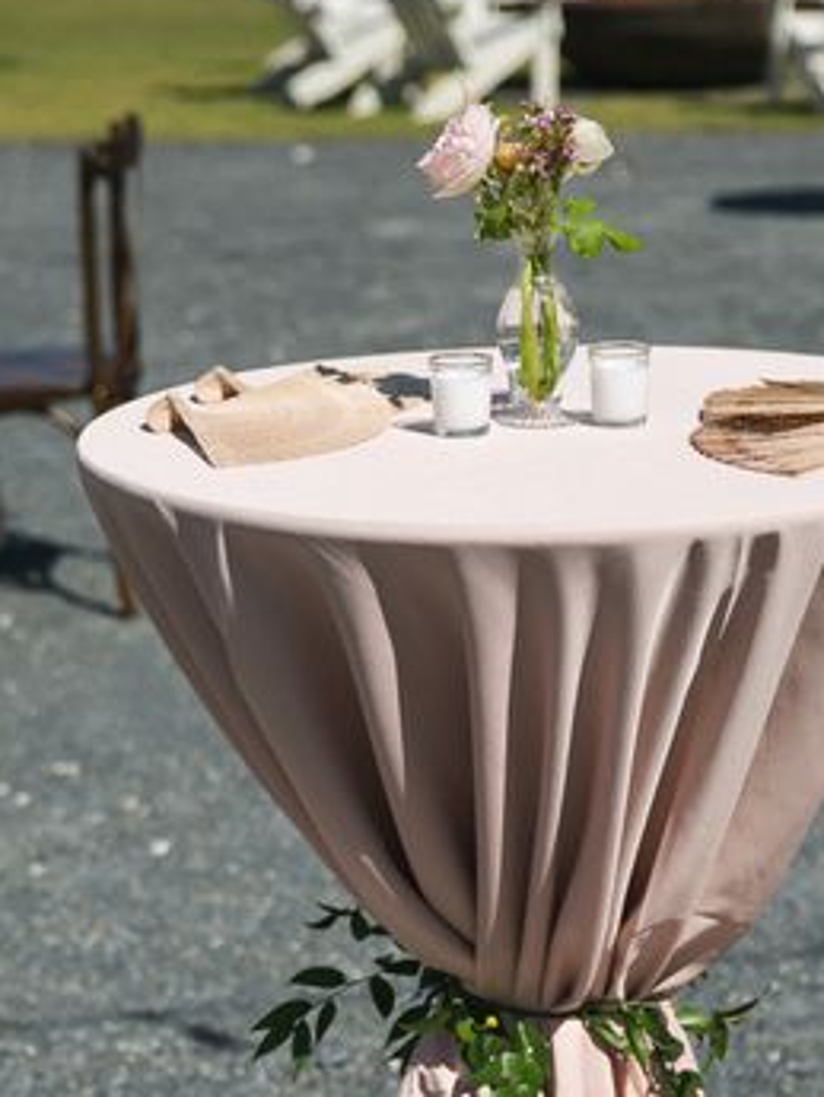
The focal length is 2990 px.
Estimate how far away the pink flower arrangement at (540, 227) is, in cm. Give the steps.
Edges: (443, 127), (556, 399)
Real size ≈ 30.1 cm
Apparent size = √((556 - 443)² + (399 - 127)²) = 295 px
Depth = focal length · real size / apparent size = 2990 · 30.1 / 295 = 305.1 cm
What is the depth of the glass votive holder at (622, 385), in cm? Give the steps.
Edges: (618, 342), (618, 427)
Real size ≈ 8.7 cm
Apparent size = 427 - 342 = 85 px
Depth = focal length · real size / apparent size = 2990 · 8.7 / 85 = 306.0 cm
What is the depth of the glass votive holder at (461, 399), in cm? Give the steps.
Edges: (462, 351), (462, 437)
Real size ≈ 8.7 cm
Apparent size = 437 - 351 = 86 px
Depth = focal length · real size / apparent size = 2990 · 8.7 / 86 = 302.5 cm
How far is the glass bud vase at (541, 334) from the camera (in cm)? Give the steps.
Edges: (527, 260), (529, 427)
Real size ≈ 17.3 cm
Apparent size = √((529 - 527)² + (427 - 260)²) = 167 px
Depth = focal length · real size / apparent size = 2990 · 17.3 / 167 = 309.7 cm
